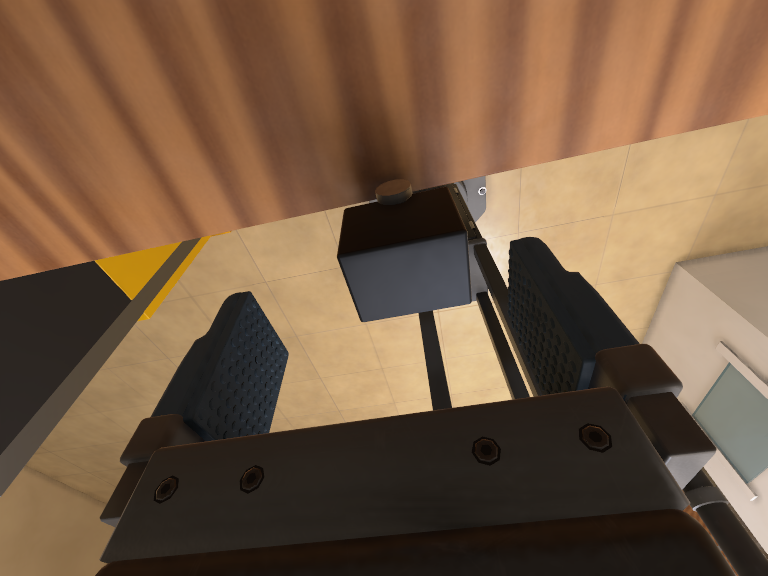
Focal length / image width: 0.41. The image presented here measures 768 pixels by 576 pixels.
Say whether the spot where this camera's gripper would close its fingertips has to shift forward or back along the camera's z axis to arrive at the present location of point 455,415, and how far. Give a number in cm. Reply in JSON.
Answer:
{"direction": "back", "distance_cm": 6.8}

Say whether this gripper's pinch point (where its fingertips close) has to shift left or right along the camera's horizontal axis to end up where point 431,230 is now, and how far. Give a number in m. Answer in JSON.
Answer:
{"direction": "right", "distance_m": 0.021}

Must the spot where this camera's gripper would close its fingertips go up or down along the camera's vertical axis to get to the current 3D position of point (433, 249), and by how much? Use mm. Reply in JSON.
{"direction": "up", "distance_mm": 24}

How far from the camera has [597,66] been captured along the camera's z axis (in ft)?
0.57

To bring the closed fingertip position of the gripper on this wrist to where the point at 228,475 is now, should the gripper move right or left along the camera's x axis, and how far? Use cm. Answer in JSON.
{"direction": "left", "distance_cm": 3.0}

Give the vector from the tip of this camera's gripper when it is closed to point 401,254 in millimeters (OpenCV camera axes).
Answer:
(8, -21, 20)

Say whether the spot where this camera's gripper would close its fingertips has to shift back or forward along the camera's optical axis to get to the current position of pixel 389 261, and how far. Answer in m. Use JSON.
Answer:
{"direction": "forward", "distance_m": 0.022}

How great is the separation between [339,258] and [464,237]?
0.06 metres

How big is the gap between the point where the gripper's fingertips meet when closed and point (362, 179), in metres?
0.11

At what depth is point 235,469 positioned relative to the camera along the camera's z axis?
0.211ft

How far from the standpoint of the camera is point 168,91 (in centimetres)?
17.6

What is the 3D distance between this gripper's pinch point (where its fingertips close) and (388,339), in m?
1.46

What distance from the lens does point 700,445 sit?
5.7 centimetres

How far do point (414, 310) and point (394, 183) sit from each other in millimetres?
72

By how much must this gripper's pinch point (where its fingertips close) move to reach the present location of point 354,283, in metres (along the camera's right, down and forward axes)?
(-0.015, -0.008, 0.030)

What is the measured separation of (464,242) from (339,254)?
5.6 centimetres

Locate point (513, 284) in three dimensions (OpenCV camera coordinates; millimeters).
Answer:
(45, -1, 116)

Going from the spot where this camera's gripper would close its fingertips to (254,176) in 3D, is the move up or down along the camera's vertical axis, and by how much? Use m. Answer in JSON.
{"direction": "up", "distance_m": 0.075}

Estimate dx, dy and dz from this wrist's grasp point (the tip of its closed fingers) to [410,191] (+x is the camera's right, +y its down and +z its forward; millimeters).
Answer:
(14, -59, 49)

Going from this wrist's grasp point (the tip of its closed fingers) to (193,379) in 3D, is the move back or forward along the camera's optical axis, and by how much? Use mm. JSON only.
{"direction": "back", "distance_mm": 37}
